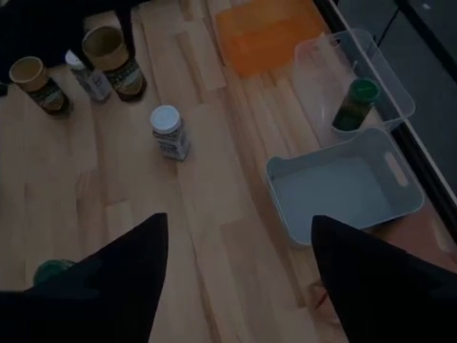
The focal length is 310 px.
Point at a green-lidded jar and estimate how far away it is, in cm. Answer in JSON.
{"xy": [364, 90], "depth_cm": 46.1}
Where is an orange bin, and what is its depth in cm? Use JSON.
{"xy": [265, 27], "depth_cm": 67.5}
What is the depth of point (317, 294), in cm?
45.1
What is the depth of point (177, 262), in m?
0.490
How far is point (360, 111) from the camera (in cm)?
47.9
